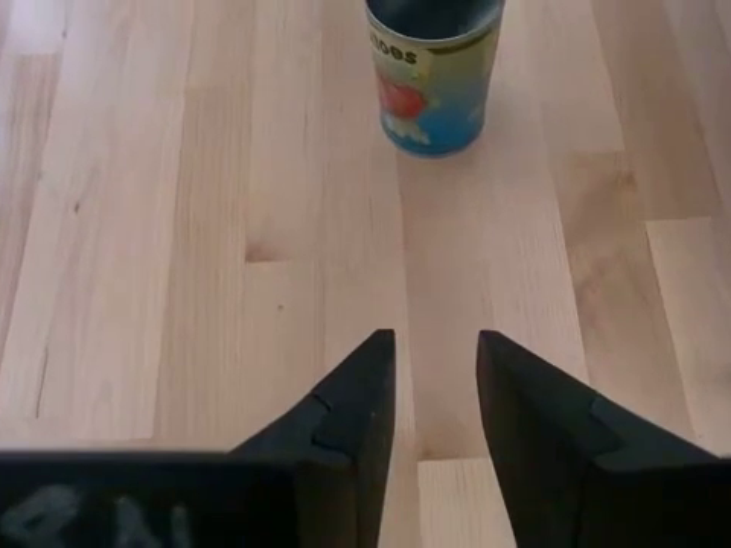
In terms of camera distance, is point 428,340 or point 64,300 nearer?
point 428,340

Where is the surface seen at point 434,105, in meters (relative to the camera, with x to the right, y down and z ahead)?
(0.037, -0.089, 0.257)

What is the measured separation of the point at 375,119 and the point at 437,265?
10.8 cm

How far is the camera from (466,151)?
0.998ft

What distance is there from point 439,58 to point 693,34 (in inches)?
8.39

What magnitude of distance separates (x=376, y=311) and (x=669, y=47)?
0.857 feet

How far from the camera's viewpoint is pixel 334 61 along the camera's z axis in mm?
336

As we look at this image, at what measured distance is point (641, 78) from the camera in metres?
0.31

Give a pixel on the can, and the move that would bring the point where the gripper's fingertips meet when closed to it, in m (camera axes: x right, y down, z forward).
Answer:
[431,76], offset (0.016, -0.114, 0.128)

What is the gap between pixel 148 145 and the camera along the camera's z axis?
13.04 inches

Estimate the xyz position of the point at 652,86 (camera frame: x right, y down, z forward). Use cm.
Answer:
(18.5, -12.1, 30.4)

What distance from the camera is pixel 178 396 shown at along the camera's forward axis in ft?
0.91

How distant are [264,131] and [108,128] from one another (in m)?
0.11

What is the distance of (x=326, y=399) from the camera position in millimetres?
72

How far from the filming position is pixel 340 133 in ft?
1.04

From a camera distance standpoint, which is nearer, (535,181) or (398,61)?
(398,61)

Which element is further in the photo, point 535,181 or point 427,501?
point 535,181

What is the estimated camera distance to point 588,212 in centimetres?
28.3
